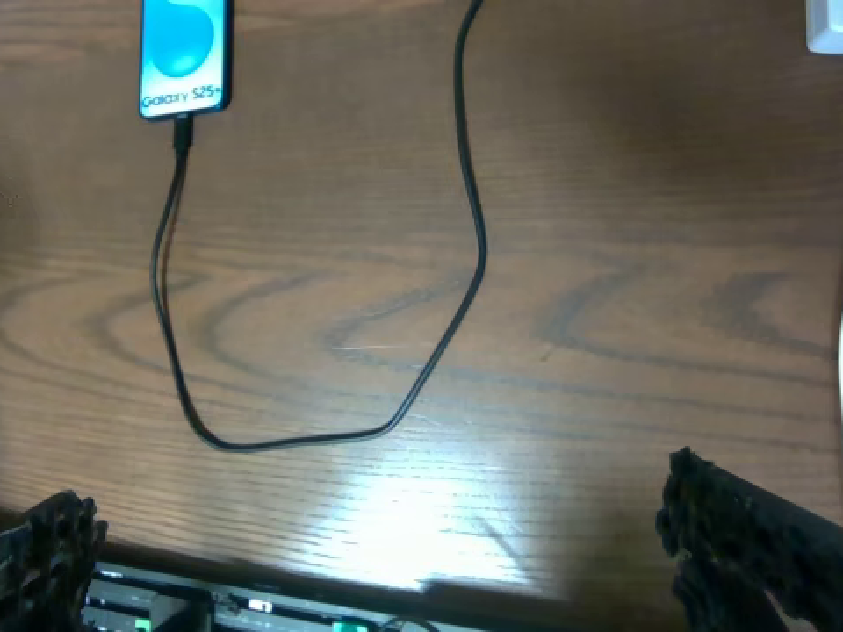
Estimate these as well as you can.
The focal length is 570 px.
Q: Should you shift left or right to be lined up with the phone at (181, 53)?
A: left
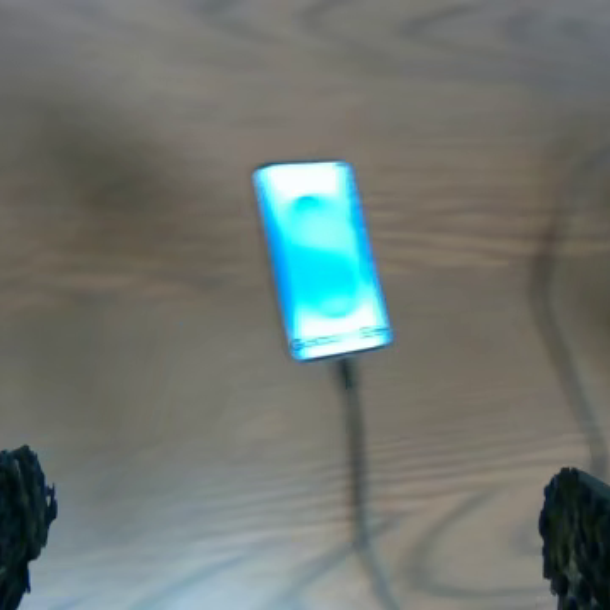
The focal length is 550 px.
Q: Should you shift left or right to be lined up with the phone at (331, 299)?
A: right
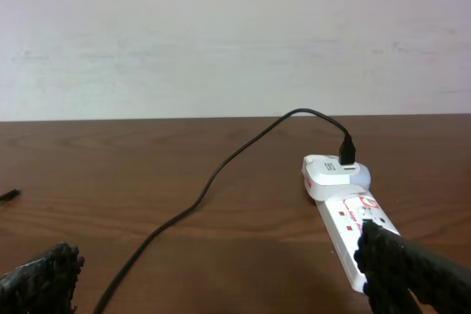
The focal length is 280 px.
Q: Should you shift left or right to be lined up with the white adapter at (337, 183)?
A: right
